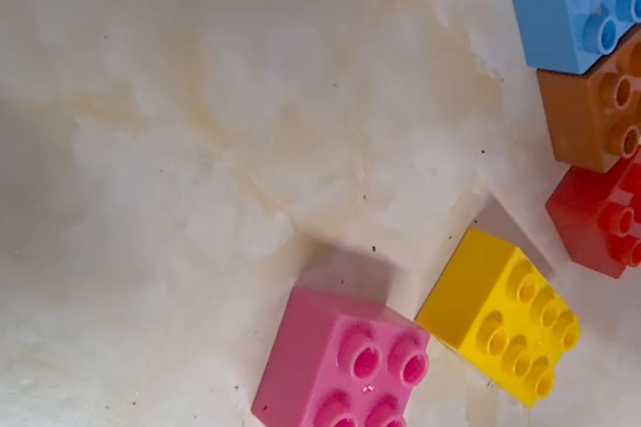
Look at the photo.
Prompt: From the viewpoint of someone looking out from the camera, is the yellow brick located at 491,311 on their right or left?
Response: right

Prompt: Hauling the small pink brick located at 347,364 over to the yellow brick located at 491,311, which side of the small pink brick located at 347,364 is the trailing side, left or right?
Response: left

